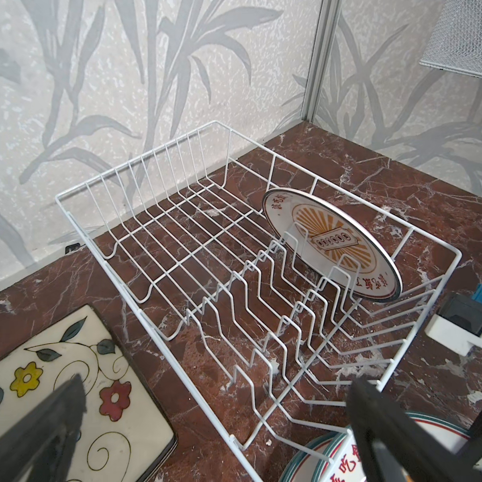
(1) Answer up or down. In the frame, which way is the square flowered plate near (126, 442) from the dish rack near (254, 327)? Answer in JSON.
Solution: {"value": "down"}
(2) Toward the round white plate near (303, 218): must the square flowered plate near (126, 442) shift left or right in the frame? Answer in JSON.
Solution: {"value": "right"}
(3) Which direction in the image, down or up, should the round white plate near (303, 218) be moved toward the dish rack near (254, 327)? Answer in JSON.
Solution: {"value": "down"}
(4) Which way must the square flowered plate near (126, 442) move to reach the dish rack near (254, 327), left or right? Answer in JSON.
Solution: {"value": "right"}
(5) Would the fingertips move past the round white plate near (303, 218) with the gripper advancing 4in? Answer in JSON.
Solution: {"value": false}
